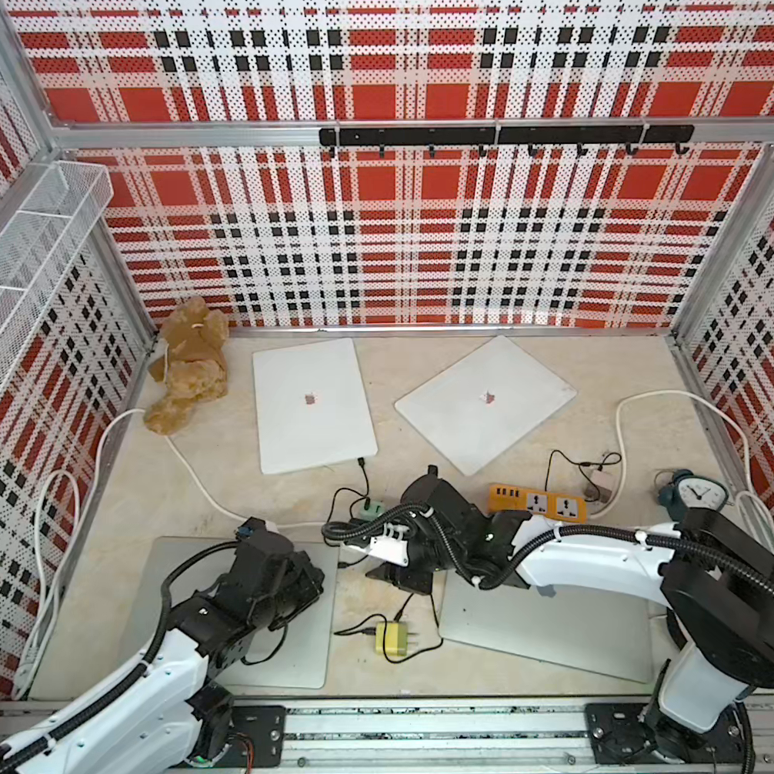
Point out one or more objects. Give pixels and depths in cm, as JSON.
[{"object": "black charger cable yellow adapter", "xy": [392, 638], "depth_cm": 80.9}, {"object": "brown teddy bear", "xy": [192, 367], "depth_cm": 97.1}, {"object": "black hook rail", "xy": [532, 138], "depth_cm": 90.6}]
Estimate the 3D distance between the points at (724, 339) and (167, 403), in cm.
108.5
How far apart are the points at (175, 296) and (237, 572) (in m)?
0.744
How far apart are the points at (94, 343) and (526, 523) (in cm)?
87.8
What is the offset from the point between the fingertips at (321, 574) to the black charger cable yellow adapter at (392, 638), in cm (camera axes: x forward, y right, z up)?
-5.5, 10.7, -7.4
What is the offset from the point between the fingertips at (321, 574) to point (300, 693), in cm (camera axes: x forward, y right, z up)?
-7.6, -2.0, -14.1
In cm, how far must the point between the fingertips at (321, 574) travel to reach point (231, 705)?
22.1
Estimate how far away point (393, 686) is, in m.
0.795
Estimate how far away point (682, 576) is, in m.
0.461
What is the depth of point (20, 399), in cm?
86.5
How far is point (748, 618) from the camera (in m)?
0.453
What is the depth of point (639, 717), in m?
0.755
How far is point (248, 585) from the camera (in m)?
0.651
